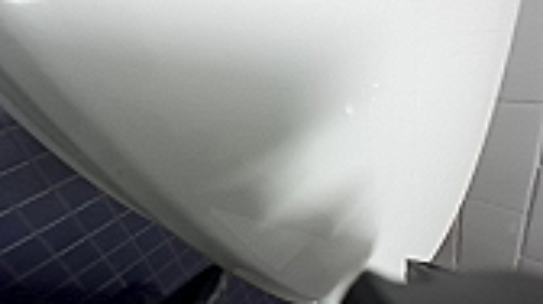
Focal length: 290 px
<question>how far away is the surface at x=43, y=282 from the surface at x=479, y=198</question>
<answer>26.6 inches</answer>
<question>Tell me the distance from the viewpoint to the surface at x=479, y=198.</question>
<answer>16.3 inches.</answer>
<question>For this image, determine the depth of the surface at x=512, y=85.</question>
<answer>Maybe 12.9 inches.</answer>
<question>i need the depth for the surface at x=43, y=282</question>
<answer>Close to 17.9 inches.</answer>
